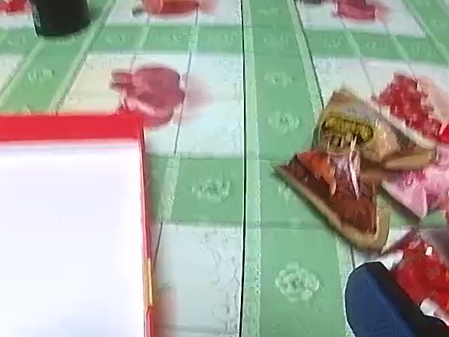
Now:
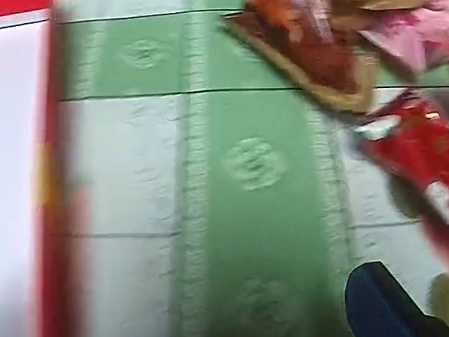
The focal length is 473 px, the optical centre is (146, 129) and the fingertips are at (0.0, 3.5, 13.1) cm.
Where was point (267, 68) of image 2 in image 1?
[308, 209]
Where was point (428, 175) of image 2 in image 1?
[422, 294]
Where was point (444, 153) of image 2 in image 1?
[435, 279]
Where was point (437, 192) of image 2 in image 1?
[427, 307]
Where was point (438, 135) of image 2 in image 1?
[432, 266]
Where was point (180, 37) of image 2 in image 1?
[240, 178]
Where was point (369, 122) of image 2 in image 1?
[382, 255]
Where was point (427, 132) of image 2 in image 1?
[424, 263]
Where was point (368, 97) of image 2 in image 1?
[383, 237]
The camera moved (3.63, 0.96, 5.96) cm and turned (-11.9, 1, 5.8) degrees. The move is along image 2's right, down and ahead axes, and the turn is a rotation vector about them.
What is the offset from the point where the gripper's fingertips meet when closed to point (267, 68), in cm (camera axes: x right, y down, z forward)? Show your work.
Match in image 1: (308, 209)
Lens distortion: too large to triangulate
Depth ≈ 20.7 cm
Right of the camera ≈ 5.5 cm
Down from the camera ≈ -2.7 cm
Offset = (right, down, depth) − fingertips = (5.5, -2.7, 20.7) − (0.0, 3.5, 13.1) = (5.5, -6.2, 7.6) cm
Between the fingers? no
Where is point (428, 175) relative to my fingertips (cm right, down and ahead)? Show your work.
Match in image 1: (422, 294)
Lens distortion: too large to triangulate
Depth ≈ 14.7 cm
Right of the camera ≈ 10.1 cm
Down from the camera ≈ 1.6 cm
Offset = (right, down, depth) − fingertips = (10.1, 1.6, 14.7) − (0.0, 3.5, 13.1) = (10.1, -1.9, 1.6) cm
Between the fingers? no
